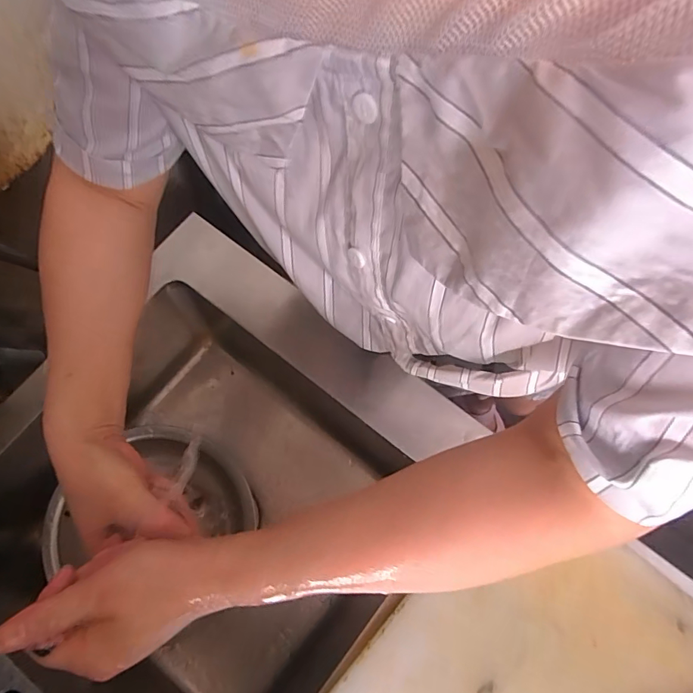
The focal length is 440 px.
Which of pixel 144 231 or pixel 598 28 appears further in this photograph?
pixel 144 231

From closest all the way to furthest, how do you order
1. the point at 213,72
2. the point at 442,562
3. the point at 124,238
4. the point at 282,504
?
the point at 213,72 < the point at 442,562 < the point at 124,238 < the point at 282,504

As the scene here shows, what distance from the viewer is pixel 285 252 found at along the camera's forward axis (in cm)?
30.0

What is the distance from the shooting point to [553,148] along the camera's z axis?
0.413 ft

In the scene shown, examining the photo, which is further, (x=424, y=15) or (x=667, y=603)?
(x=667, y=603)

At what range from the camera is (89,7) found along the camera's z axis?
0.206m

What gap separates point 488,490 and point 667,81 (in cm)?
17.7

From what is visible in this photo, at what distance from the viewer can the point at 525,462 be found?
0.232 m

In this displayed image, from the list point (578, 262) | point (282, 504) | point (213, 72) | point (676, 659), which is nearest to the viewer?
point (578, 262)

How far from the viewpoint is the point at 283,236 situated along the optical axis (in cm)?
29.4

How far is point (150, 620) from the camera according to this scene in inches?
8.04

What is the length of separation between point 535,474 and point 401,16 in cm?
19.7

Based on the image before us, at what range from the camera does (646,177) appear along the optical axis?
11.2 cm

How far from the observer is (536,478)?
0.727 ft

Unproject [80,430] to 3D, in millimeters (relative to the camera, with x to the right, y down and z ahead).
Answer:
(-183, 58, 283)

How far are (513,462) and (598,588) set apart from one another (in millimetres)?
294

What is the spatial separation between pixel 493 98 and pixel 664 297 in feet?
0.249

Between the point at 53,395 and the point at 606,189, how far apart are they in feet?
1.054

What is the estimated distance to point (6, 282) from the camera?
0.826 meters

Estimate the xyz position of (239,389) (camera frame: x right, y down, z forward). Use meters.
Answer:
(-0.172, 0.073, 0.686)

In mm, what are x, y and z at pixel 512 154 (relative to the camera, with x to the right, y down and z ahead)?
(45, -52, 137)

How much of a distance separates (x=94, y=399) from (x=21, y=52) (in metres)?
0.540
